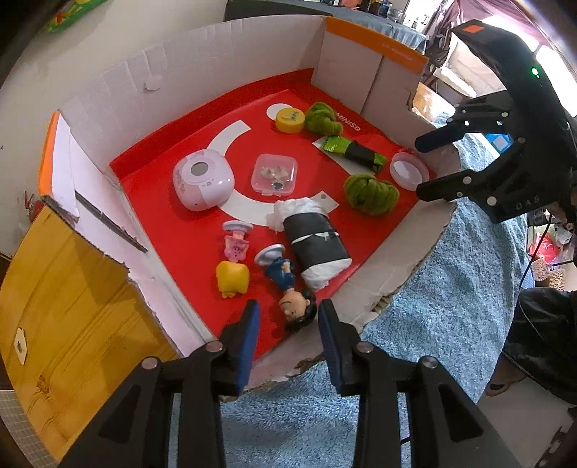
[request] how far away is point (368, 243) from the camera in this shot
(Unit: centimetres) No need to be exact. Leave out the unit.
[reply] 17
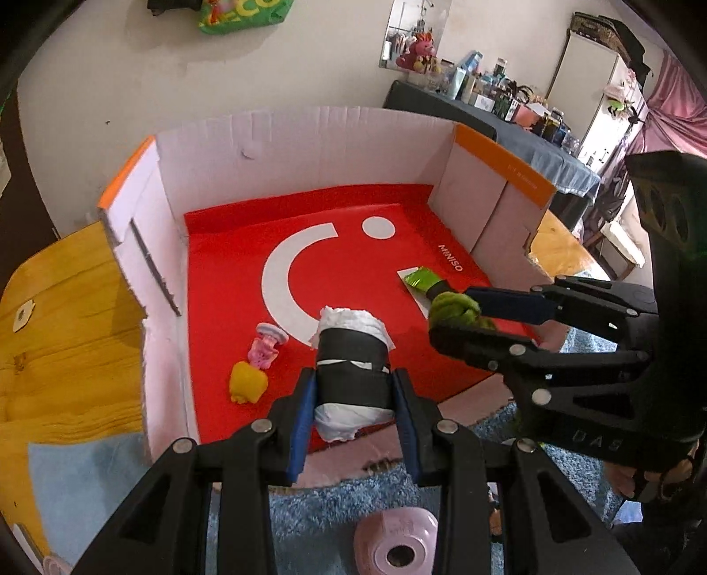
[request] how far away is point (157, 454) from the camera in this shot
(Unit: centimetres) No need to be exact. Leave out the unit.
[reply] 8
